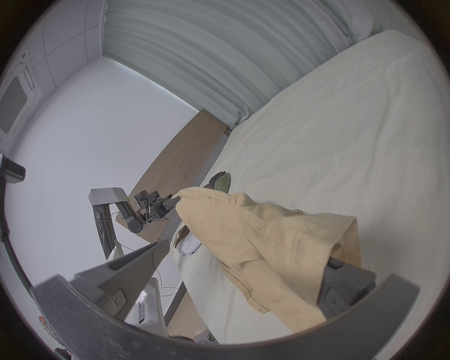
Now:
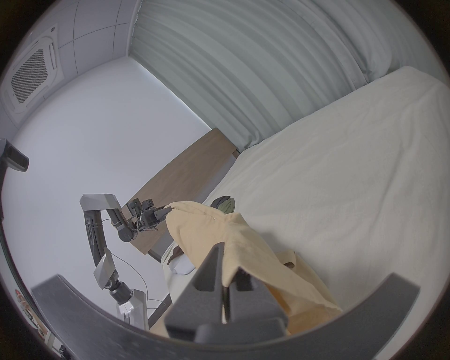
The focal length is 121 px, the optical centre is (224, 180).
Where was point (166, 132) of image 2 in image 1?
[154, 122]
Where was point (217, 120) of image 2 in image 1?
[204, 102]
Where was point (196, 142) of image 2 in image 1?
[186, 126]
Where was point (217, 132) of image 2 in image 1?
[205, 113]
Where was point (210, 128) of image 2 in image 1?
[198, 110]
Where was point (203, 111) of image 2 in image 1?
[187, 94]
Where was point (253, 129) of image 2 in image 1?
[241, 105]
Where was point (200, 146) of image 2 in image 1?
[189, 129]
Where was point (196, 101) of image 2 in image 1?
[178, 85]
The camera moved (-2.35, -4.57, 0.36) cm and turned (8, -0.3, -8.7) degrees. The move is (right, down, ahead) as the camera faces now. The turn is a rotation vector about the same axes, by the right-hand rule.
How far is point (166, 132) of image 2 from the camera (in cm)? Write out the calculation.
Match in image 1: (154, 122)
Lens distortion: too large to triangulate
Depth by eye ≈ 120.5 cm
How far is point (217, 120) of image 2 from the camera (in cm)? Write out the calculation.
Match in image 1: (204, 102)
Lens distortion: too large to triangulate
Depth by eye ≈ 135.9 cm
